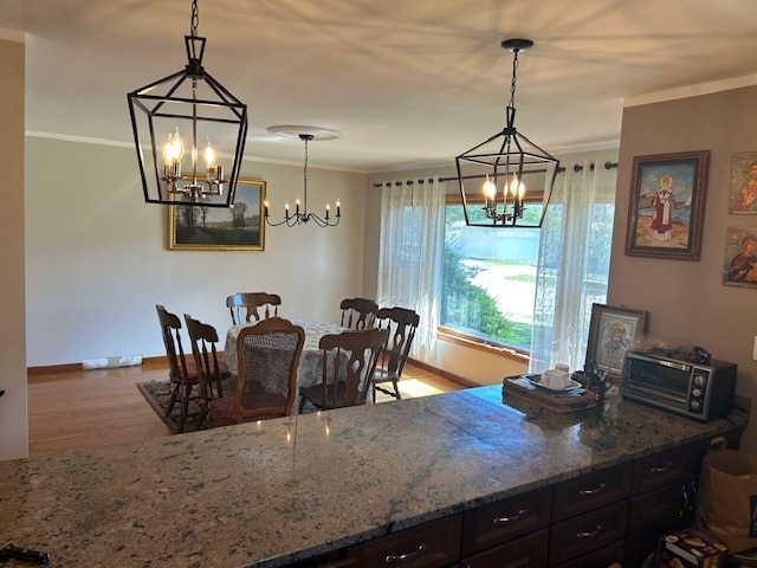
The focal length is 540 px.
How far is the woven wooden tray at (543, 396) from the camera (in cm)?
231.6
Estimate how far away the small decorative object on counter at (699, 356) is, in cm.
235.7
